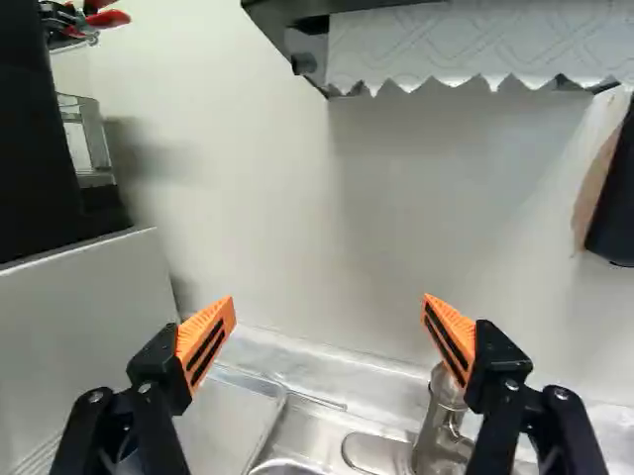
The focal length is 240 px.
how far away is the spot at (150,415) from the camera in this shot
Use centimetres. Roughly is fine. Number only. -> 9
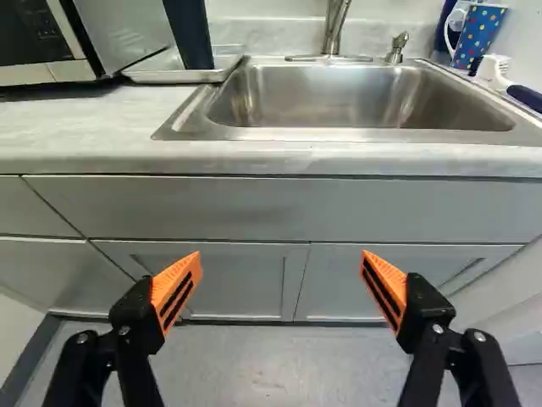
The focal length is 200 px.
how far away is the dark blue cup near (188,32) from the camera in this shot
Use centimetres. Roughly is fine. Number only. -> 43
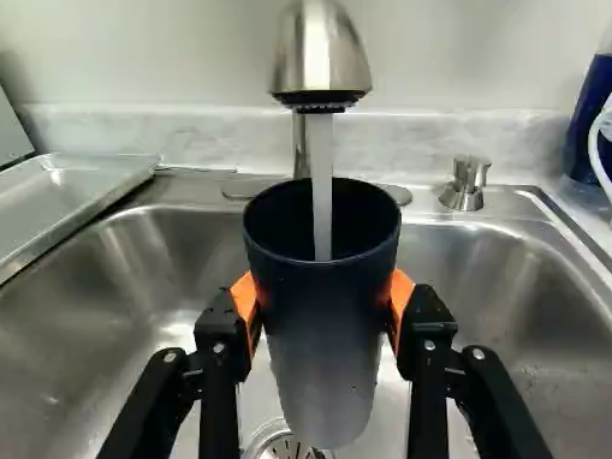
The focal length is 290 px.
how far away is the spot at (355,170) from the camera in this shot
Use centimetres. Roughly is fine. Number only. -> 45
